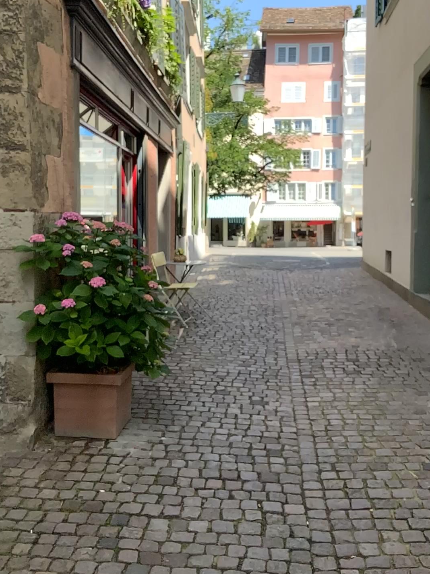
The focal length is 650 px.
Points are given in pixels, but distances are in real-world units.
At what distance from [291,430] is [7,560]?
1.93m

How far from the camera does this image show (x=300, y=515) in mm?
3025

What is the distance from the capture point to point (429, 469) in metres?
3.46

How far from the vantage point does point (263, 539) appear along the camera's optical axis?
9.26ft

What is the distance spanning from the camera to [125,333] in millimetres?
3857

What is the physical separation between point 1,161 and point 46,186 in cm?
34

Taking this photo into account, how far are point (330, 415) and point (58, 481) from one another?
1841 millimetres

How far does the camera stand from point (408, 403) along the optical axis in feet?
14.7

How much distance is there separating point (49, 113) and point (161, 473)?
2183mm

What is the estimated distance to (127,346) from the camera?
3.98 m

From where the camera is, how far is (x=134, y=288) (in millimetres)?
3984

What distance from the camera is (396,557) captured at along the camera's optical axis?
105 inches

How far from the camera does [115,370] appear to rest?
3.94 meters

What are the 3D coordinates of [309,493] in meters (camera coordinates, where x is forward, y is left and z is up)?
(3.23, -0.46, -1.01)

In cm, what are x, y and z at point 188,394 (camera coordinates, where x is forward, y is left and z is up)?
(472, 19, -77)

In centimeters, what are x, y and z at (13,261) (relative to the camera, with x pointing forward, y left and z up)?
(365, 114, 14)
